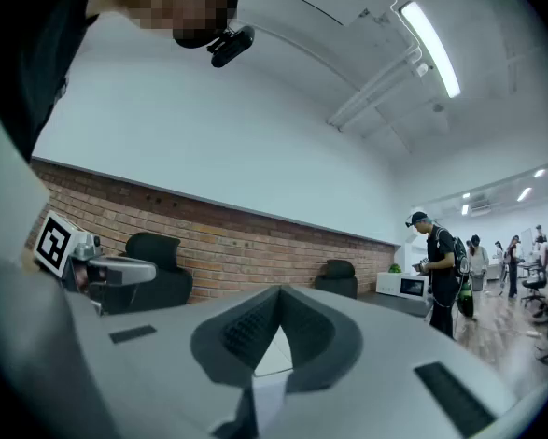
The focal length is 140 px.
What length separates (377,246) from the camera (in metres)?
1.778

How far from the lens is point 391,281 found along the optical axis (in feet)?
4.141

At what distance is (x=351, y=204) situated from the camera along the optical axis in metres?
1.400

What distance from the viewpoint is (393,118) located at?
138.4 centimetres

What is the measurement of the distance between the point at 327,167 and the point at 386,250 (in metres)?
1.776

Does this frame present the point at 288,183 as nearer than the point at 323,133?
Yes

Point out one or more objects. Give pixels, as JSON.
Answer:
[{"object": "strip light", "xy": [433, 38]}]

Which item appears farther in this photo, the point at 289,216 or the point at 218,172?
the point at 289,216

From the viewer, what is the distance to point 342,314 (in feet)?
0.199

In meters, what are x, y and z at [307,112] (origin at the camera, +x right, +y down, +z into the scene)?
(0.384, -1.246, 1.372)

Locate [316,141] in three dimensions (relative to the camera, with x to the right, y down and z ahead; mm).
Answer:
(449, -822, 1328)

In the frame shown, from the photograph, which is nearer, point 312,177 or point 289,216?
point 289,216

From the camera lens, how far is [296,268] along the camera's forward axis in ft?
3.759

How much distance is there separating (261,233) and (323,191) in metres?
0.672

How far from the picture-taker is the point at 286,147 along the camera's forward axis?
1.134 metres

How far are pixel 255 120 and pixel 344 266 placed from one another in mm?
1528

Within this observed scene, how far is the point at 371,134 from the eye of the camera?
179.5 centimetres

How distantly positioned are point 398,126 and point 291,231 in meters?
2.369
